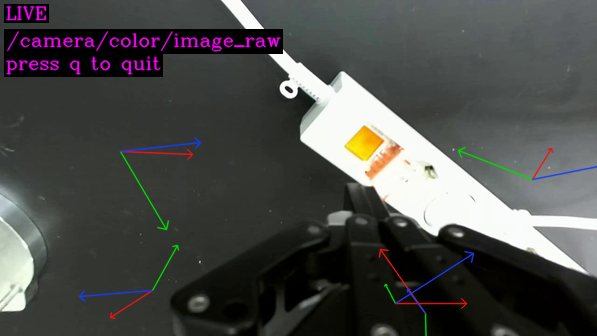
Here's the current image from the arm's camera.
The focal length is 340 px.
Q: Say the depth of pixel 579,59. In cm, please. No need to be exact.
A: 24
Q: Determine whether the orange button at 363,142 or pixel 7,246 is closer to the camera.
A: orange button at 363,142
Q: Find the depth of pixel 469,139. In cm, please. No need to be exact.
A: 27
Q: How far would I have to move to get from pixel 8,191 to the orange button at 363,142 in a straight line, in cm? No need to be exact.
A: 33
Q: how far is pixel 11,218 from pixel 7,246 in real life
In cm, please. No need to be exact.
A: 3
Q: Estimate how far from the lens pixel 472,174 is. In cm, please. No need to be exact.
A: 29
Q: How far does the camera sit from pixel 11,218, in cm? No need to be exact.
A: 32
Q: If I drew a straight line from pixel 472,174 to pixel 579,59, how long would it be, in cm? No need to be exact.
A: 11
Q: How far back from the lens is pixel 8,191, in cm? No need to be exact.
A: 32
